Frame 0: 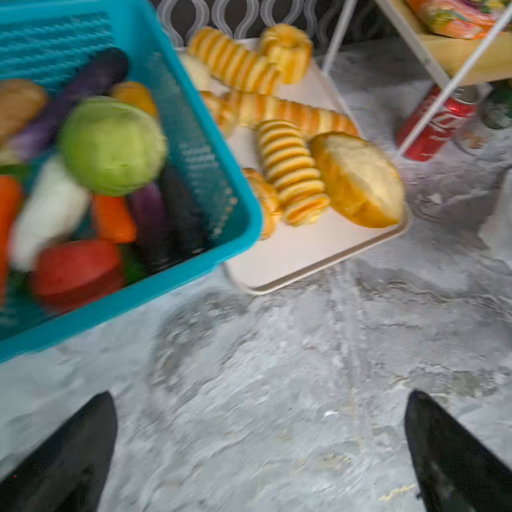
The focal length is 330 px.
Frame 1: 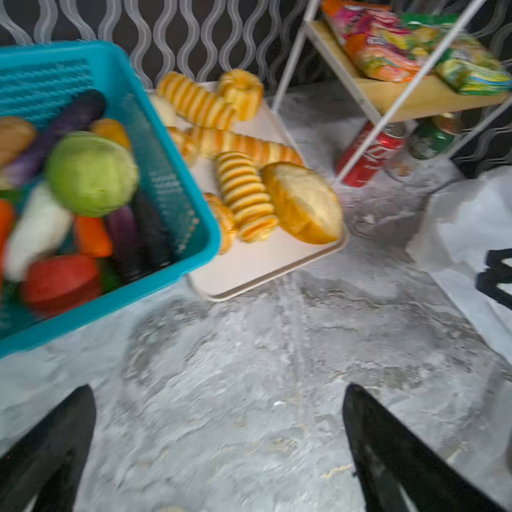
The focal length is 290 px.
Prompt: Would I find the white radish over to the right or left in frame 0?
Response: Left

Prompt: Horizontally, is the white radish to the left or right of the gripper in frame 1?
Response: Left

